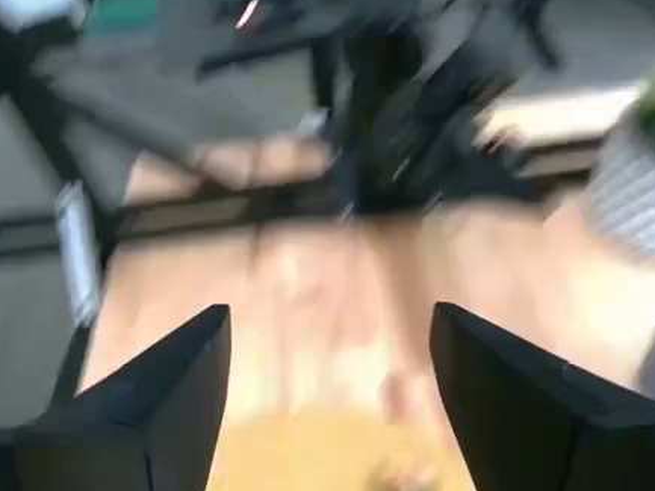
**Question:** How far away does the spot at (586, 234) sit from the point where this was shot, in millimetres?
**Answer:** Around 586 mm

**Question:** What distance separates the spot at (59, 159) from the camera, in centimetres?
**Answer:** Around 51.6 cm

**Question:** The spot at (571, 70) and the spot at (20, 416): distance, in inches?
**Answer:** Around 96.6 in

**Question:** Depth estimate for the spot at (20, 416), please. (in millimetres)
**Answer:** Around 487 mm

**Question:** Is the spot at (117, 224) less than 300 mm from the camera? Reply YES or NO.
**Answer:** NO

